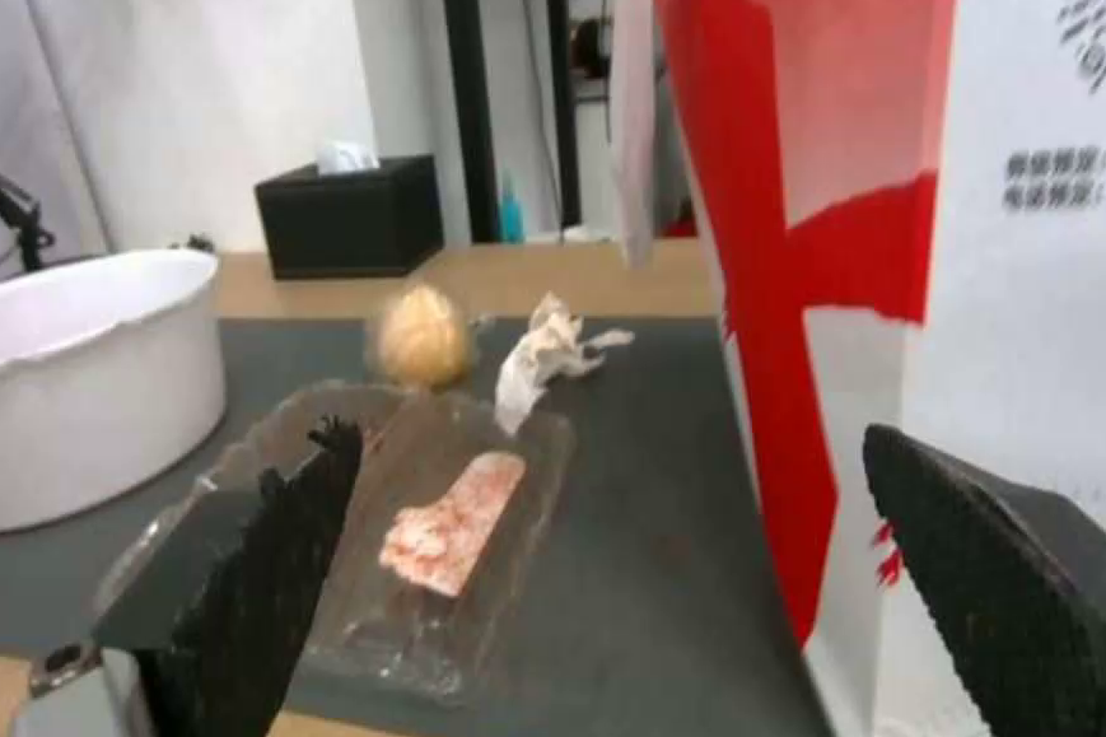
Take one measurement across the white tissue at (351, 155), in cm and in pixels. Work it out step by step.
Real size ~ 8.0 cm
Edge pixels: (317, 159), (373, 153)
Size in the image = sqrt((373 - 317)**2 + (159 - 153)**2) = 56 px
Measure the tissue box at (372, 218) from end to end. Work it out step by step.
Real size ~ 23.1 cm
Edge pixels: (264, 227), (439, 213)
Size in the image = sqrt((439 - 264)**2 + (227 - 213)**2) = 176 px
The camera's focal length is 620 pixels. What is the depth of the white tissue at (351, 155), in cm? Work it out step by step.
Depth = focal length * real size / size in the image = 620 * 8.0 / 56 = 88.6 cm
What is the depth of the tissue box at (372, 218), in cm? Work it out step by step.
Depth = focal length * real size / size in the image = 620 * 23.1 / 176 = 81.4 cm
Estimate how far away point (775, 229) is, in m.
0.204
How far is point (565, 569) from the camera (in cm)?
33.5
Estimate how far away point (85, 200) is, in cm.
101.7
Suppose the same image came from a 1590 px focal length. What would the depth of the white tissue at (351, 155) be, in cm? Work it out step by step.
Depth = focal length * real size / size in the image = 1590 * 8.0 / 56 = 227.1 cm
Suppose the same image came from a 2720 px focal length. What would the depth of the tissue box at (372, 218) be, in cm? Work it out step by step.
Depth = focal length * real size / size in the image = 2720 * 23.1 / 176 = 357.0 cm
